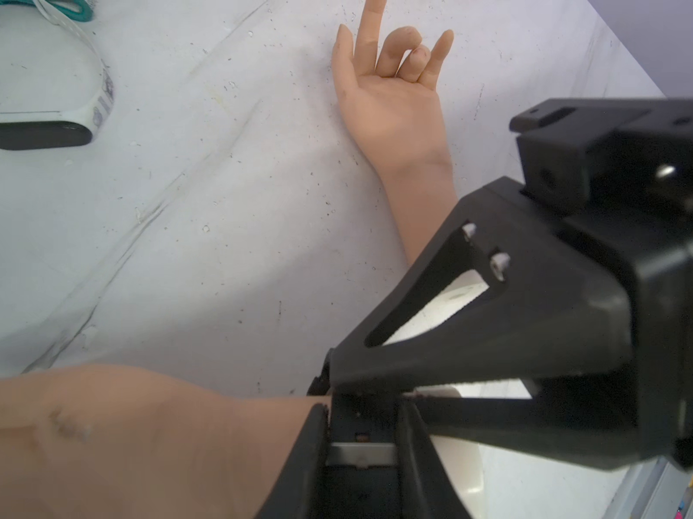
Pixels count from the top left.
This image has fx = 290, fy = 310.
Q1. I need to know which of point (221, 109) and point (151, 214) is farther from the camera.
A1. Point (221, 109)

Q2. 3 centimetres: is point (581, 264) farther than that from the camera? Answer yes or no.
A2. Yes

Q3. Would you say point (165, 198) or point (284, 47) is farther from the camera?
A3. Point (284, 47)

Q4. How far back from the lens is point (240, 317)?
A4. ~17.9 centimetres

